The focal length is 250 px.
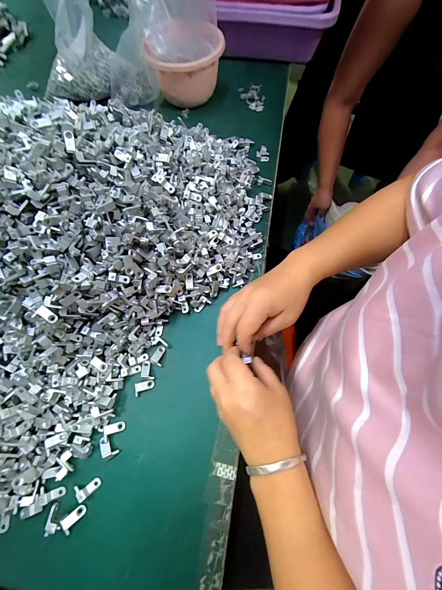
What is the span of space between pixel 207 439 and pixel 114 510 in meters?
0.121

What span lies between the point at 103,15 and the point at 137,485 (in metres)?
1.029

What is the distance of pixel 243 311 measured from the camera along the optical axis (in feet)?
0.948

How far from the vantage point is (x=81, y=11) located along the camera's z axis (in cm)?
40.6

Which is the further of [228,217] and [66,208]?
[228,217]

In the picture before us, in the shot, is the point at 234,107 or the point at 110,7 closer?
the point at 234,107

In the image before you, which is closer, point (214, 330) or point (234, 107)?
point (214, 330)

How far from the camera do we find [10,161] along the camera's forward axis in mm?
277

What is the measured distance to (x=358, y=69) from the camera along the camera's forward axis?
1.770ft

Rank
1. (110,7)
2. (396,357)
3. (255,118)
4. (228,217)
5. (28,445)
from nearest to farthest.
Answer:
(396,357), (28,445), (228,217), (255,118), (110,7)

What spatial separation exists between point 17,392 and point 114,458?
132 mm

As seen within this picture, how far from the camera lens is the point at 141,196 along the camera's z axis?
303mm

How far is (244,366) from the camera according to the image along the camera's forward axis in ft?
0.852

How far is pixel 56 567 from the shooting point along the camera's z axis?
0.820 ft

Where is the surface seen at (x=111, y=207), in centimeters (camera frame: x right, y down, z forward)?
(-12.7, -10.2, 28.8)

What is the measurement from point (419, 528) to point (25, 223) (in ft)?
1.315

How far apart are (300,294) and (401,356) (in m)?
0.121

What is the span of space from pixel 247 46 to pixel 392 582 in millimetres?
751

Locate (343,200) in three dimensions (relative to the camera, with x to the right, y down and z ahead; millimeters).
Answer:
(616, -476, 1243)

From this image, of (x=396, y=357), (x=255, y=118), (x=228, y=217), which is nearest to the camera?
(x=396, y=357)

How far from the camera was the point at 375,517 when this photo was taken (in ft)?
0.523

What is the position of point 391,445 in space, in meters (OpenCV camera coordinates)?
(0.118, 0.104, 0.171)

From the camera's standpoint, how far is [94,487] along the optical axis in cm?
27.1
